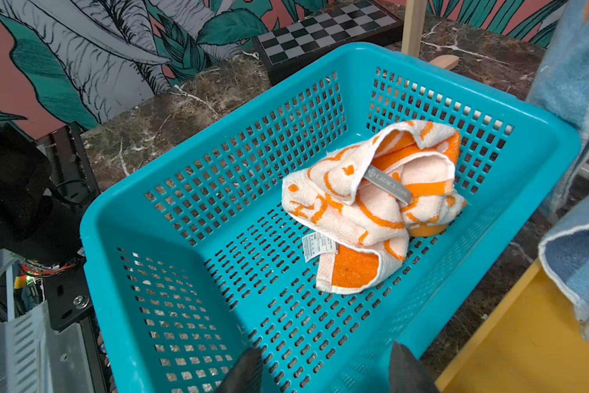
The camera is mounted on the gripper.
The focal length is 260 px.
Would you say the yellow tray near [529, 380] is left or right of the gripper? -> right
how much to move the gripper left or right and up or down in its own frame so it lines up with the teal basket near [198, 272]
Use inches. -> 5.3 left; 3.8 down
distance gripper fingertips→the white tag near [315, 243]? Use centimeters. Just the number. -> 19.0
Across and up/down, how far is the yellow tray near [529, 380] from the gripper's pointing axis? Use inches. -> 6.3 right; 4.5 down
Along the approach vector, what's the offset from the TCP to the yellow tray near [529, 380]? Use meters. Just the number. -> 0.066
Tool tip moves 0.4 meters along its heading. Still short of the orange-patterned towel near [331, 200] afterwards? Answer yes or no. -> No
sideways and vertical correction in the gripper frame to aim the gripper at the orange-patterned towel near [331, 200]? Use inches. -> 0.3 right; 1.4 down
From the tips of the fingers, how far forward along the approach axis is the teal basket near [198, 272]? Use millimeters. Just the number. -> 162
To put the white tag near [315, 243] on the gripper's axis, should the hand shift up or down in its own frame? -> down
